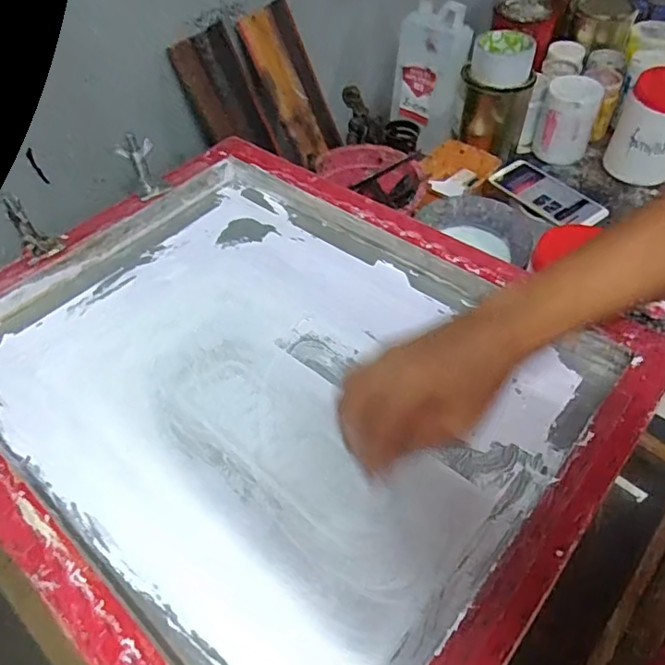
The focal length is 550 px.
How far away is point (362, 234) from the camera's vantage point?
0.532 metres

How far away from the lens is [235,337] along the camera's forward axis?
471 millimetres

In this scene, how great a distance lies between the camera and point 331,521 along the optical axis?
364mm

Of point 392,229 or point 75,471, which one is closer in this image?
point 75,471

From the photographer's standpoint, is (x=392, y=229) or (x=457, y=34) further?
(x=457, y=34)

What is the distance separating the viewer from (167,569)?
0.349 metres

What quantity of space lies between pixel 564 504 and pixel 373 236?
29.3 centimetres

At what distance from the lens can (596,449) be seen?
0.350m

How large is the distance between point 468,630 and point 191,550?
17.7cm

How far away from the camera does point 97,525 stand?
36.9 cm

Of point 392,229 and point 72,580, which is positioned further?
point 392,229

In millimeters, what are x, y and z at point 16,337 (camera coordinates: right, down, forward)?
(-279, 4, 483)

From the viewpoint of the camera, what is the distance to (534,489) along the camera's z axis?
1.204 feet

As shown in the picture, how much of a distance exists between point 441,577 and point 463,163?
0.685 metres

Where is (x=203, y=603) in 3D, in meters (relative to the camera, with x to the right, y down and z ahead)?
(-0.079, 0.165, 0.334)

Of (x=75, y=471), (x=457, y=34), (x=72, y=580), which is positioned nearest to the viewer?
(x=72, y=580)

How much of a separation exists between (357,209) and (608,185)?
0.550m

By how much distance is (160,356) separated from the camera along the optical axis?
45.9 cm

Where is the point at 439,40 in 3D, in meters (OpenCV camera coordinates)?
(0.153, -0.419, 0.784)

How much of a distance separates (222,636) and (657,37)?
3.637 ft

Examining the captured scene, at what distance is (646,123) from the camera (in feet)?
2.580

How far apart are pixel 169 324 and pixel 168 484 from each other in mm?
151

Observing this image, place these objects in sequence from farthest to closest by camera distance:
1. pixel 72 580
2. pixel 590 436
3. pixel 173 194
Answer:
1. pixel 173 194
2. pixel 590 436
3. pixel 72 580
